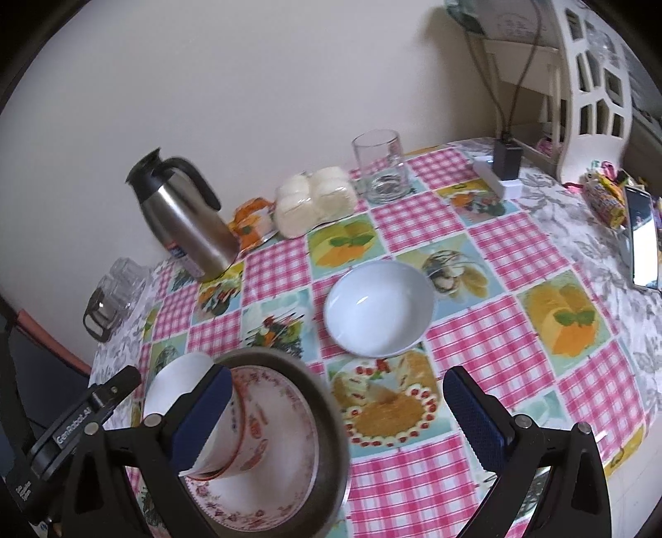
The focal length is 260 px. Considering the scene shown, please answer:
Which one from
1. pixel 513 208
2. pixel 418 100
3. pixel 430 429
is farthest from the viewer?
pixel 418 100

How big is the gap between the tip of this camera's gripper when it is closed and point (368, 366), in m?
0.160

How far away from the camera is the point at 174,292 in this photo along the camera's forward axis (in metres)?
0.506

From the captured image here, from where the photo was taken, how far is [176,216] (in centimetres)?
37.1

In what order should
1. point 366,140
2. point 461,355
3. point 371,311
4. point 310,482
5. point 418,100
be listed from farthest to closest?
point 418,100, point 366,140, point 371,311, point 461,355, point 310,482

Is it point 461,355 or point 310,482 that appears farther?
point 461,355

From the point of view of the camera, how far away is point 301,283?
0.385 meters

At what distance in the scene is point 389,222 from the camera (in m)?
0.400

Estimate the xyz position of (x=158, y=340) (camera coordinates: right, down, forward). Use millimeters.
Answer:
(-363, 99, 425)

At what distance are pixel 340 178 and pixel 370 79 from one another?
275 millimetres

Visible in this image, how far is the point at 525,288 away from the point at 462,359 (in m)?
0.131

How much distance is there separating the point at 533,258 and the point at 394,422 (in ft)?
0.945

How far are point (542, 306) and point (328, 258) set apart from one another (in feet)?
1.041

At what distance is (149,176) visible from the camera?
315 millimetres

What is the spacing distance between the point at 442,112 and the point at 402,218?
37.2 cm

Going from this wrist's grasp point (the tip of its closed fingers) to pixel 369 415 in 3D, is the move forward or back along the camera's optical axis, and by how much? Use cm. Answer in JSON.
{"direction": "forward", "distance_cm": 11.5}

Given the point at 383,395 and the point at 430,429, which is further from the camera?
the point at 383,395

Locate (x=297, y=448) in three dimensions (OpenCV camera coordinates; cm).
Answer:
(-3.6, 15.0, 20.9)

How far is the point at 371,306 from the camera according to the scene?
297 millimetres

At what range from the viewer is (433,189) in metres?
0.422

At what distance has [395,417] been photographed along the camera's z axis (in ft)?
0.769

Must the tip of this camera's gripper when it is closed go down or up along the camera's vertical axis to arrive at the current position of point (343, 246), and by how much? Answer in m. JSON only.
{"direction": "up", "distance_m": 0.107}

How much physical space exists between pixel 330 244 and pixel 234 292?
0.621 ft

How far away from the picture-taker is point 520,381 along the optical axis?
0.673 ft

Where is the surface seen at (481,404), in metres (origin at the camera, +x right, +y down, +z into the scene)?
(0.053, 0.041, 0.075)

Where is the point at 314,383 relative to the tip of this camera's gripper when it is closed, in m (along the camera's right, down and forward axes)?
(-0.020, 0.046, 0.091)

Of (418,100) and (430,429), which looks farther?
(418,100)
